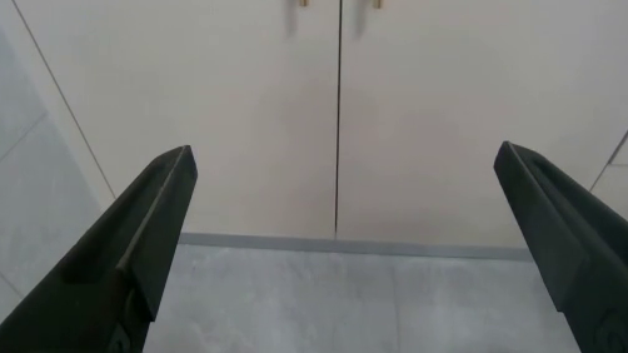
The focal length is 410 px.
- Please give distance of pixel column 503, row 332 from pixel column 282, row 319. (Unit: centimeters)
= 40.5
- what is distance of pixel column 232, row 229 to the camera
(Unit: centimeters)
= 75.6
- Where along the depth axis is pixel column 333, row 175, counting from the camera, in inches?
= 25.7
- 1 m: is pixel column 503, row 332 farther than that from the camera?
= no
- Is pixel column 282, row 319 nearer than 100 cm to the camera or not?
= yes
